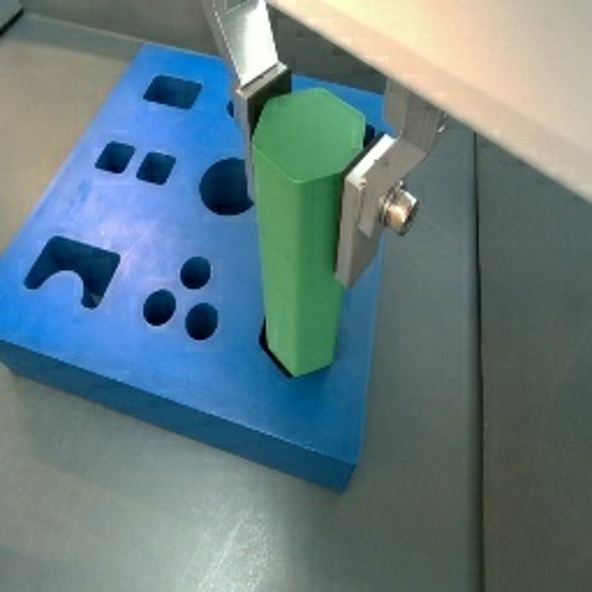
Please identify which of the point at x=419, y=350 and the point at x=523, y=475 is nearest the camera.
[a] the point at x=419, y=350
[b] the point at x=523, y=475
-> b
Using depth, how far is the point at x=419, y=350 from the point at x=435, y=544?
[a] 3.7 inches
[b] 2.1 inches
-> a
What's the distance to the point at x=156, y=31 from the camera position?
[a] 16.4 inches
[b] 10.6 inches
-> a
